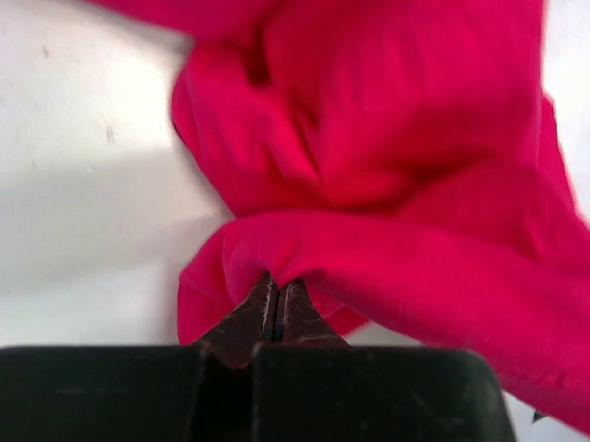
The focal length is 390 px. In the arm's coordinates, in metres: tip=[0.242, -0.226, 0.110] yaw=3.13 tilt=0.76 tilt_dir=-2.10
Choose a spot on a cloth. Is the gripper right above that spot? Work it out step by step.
Cloth: at (375, 141)
Spot straight below the gripper: (223, 232)
Gap right in the image ≈ 0.062 m
Gap up in the image ≈ 0.054 m
Image right, in the arm's axes = (cos(yaw), sin(yaw)) = (cos(3.13), sin(3.13)) = (-1.000, 0.012)
Image up, in the arm's axes = (-sin(yaw), cos(yaw)) = (-0.012, -1.000)
Move = gap right × image right + gap up × image up = 0.062 × (-1.000, 0.012) + 0.054 × (-0.012, -1.000) = (-0.063, -0.053) m
New position = tip + move = (0.242, -0.226) + (-0.063, -0.053) = (0.179, -0.279) m
Distance to move = √((-0.063)² + (-0.053)²) = 0.082 m
Lined up (within 0.02 m)? 0.082 ≥ 0.02, so no
